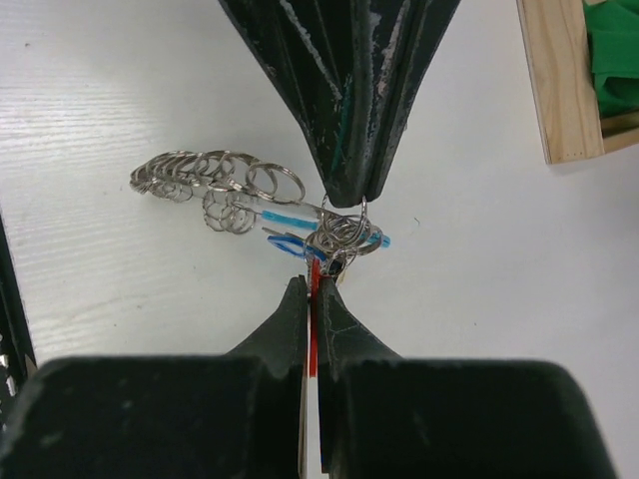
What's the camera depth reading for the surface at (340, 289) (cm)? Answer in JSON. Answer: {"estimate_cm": 32.9}
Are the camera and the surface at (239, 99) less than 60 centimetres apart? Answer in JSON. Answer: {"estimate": true}
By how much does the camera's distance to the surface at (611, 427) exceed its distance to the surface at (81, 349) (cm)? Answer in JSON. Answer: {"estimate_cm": 23.1}
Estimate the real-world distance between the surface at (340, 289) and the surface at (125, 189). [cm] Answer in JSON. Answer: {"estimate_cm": 18.1}
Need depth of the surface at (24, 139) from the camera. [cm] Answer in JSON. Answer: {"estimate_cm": 24.0}
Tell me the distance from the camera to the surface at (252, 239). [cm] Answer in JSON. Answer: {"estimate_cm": 29.8}
